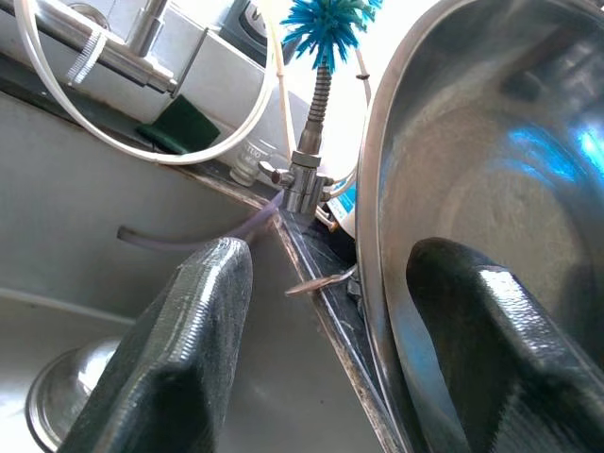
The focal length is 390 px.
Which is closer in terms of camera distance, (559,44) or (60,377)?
(559,44)

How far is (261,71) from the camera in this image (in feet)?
1.473

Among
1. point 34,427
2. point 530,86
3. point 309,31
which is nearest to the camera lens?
point 530,86

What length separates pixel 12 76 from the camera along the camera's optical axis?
0.330m

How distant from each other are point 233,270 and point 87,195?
38.4 cm

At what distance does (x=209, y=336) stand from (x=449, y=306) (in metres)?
0.050

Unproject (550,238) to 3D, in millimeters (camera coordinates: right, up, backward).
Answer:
(108, -6, -164)

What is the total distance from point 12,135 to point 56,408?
0.850 ft

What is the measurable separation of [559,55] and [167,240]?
16.10 inches

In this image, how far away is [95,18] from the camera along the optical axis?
362mm

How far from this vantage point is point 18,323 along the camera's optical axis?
40.2 centimetres

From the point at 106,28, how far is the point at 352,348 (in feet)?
1.243

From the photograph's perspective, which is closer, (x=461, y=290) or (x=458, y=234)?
(x=461, y=290)

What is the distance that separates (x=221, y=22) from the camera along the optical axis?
0.448 m

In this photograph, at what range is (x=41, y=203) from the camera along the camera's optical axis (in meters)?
0.386

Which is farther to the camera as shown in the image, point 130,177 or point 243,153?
point 243,153

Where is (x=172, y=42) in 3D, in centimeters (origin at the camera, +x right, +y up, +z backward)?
(-13.7, 18.6, -38.2)

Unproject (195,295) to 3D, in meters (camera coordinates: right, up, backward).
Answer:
(-0.019, -0.013, -0.066)

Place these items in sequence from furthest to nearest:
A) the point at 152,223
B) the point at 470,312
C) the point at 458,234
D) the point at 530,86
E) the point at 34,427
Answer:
the point at 152,223
the point at 34,427
the point at 530,86
the point at 458,234
the point at 470,312

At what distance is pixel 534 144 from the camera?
0.541ft

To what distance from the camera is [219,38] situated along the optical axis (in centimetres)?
40.8

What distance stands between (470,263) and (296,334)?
28.1 cm

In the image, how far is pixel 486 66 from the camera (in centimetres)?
14.4
